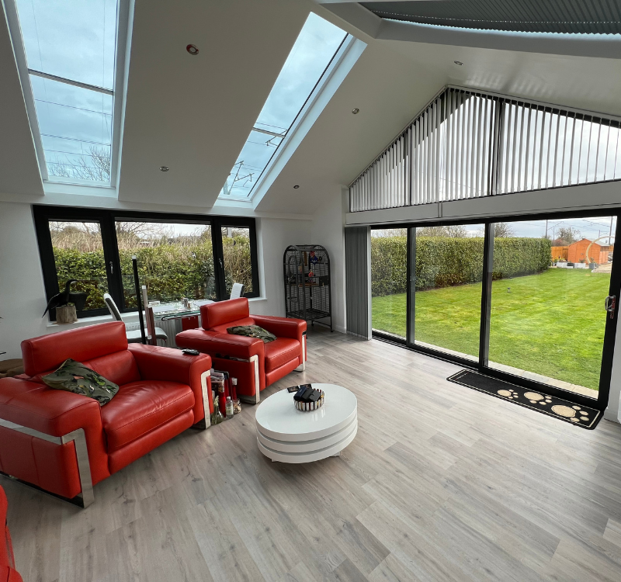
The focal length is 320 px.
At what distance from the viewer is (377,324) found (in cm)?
542

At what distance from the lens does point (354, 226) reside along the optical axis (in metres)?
5.16

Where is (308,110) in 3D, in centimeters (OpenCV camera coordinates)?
(-2, -215, 376)

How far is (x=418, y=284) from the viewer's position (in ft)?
15.0

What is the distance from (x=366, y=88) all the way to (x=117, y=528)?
4209 millimetres

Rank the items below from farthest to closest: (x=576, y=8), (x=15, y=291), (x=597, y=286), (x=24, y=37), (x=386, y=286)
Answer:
1. (x=386, y=286)
2. (x=15, y=291)
3. (x=597, y=286)
4. (x=24, y=37)
5. (x=576, y=8)

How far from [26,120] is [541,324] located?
528cm

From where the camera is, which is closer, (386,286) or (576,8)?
(576,8)

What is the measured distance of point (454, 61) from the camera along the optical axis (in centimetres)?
287

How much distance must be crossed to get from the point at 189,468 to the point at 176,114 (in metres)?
3.10

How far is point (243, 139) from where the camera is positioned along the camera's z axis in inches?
141

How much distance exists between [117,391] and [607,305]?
4.20 m

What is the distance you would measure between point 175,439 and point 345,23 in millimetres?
3716

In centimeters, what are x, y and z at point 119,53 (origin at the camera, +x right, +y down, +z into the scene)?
(-152, -190, 252)

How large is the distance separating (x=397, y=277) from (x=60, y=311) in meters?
4.56

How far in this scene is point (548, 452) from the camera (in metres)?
2.38

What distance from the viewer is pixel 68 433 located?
1860mm

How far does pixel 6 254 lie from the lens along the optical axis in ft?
11.7

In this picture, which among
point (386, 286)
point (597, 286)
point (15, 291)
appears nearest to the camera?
point (597, 286)

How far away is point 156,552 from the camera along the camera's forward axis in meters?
1.68

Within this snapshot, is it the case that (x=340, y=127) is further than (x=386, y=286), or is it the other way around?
(x=386, y=286)

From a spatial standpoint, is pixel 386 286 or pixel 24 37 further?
pixel 386 286

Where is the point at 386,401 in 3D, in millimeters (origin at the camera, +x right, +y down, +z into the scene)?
(773, 1119, 3189)
